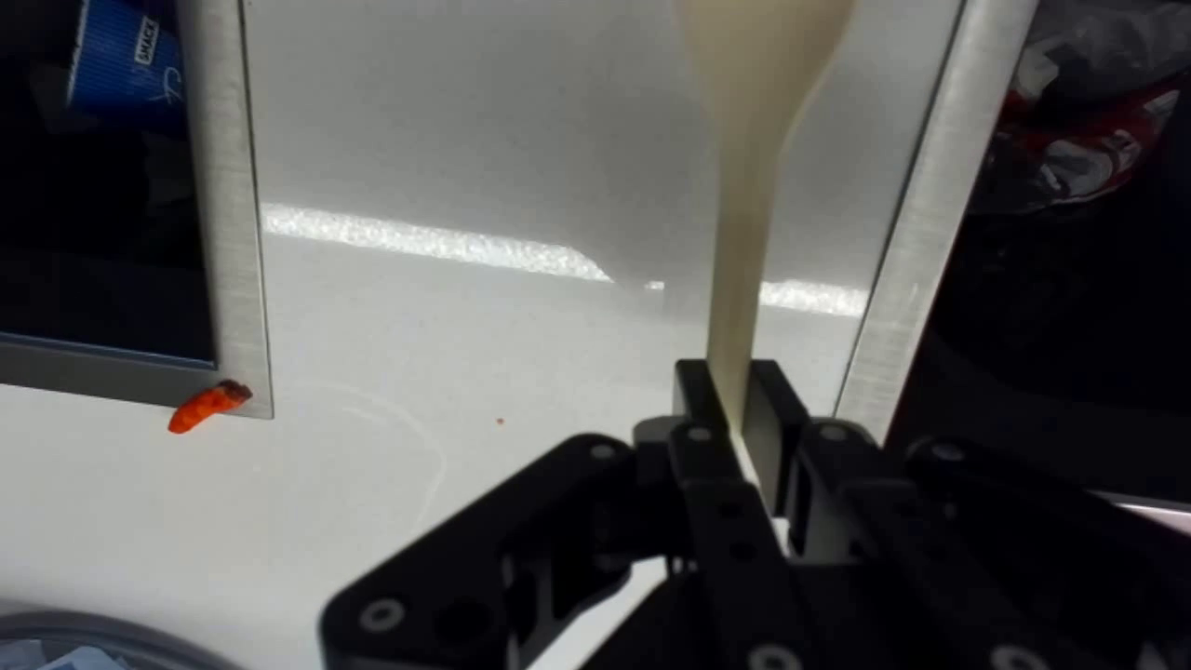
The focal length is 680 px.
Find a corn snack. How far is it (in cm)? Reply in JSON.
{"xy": [207, 407], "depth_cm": 21.7}
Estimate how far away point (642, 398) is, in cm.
21.5
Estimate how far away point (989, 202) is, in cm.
43.2
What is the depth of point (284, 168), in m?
0.193
